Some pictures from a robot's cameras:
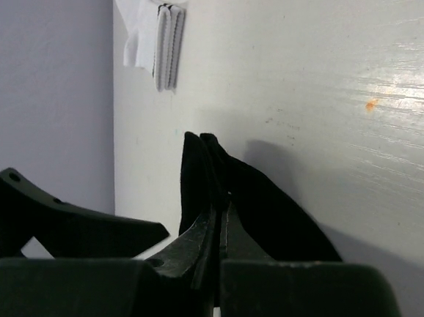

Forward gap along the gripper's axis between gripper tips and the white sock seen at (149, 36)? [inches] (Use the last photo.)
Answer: 9.4 inches
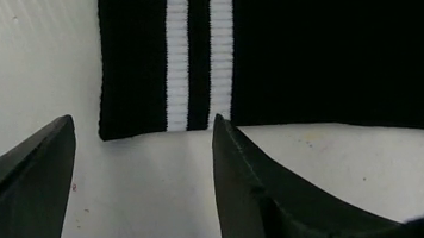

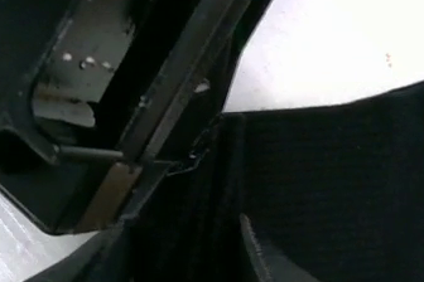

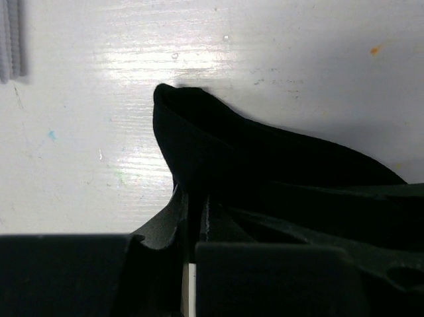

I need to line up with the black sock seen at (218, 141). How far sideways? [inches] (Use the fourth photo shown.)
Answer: right: 0.4 inches
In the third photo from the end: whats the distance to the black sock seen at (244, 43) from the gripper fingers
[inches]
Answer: 2.7 inches
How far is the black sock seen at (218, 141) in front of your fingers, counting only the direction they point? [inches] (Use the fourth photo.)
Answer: 0.3 inches
